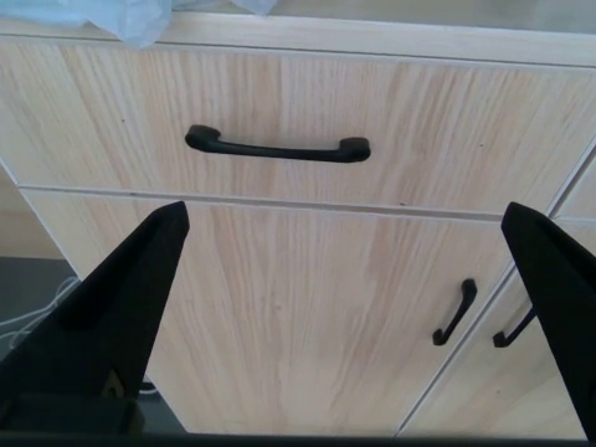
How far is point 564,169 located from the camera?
0.266 meters

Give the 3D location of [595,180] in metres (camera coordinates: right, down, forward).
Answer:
(0.205, -0.029, 0.271)

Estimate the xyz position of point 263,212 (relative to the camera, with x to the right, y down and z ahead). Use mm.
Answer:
(-26, -7, 325)

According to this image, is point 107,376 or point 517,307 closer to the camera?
point 107,376

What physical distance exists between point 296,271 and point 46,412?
1.048 feet

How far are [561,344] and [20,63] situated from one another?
0.301 metres

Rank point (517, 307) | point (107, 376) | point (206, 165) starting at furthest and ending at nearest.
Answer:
1. point (517, 307)
2. point (206, 165)
3. point (107, 376)

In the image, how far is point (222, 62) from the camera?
9.26 inches

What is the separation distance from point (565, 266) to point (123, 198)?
31.0cm

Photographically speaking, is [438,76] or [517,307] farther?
[517,307]

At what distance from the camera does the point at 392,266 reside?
36.1 cm

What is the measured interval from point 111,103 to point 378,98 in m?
0.165

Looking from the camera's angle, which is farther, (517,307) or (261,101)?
(517,307)

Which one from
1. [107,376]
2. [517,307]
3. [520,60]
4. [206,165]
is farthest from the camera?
[517,307]

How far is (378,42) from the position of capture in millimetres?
216

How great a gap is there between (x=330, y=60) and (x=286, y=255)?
18.4 cm

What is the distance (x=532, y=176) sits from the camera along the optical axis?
0.894ft

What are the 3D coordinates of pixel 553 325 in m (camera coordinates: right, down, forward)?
(0.065, 0.026, 0.100)

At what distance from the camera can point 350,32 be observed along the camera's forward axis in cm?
21.3

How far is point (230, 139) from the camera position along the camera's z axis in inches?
10.76

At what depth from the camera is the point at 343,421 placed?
0.737 metres

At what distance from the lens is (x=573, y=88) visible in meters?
0.224

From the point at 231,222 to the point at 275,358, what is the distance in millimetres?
269
